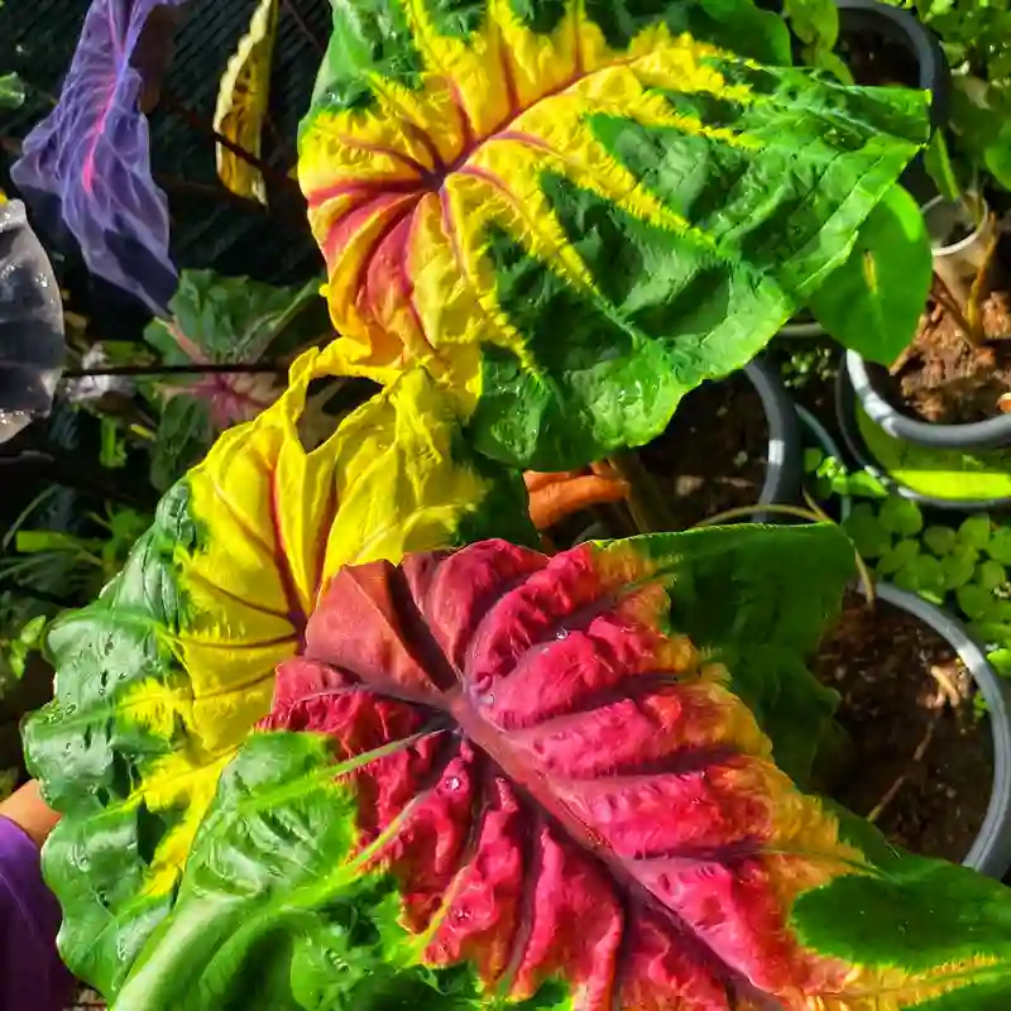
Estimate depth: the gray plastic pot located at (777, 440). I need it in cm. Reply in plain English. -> The depth is 106.7 cm.
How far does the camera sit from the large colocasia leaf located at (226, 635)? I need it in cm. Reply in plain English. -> Somewhere near 82.5 cm.
